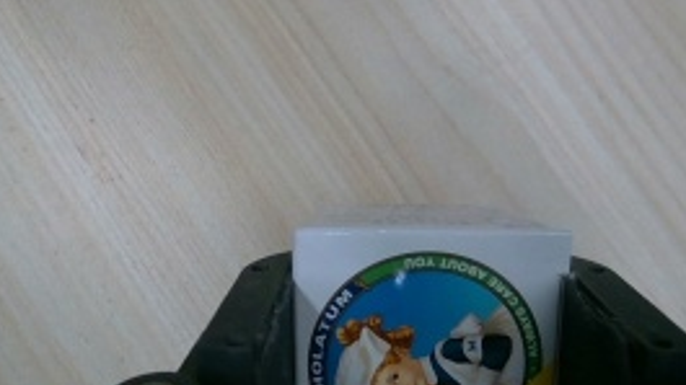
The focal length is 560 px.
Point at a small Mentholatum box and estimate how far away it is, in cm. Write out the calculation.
Location: (431, 282)
Endpoints: (298, 351), (555, 351)
Apparent size = 555 − 298 = 257 px
Physical size ≈ 3.6 cm
Distance from the camera = focal length × physical size ÷ apparent size = 560 × 3.6 ÷ 257 = 7.8 cm
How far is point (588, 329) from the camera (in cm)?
7.5
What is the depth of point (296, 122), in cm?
18.0
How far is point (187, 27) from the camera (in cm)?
17.9
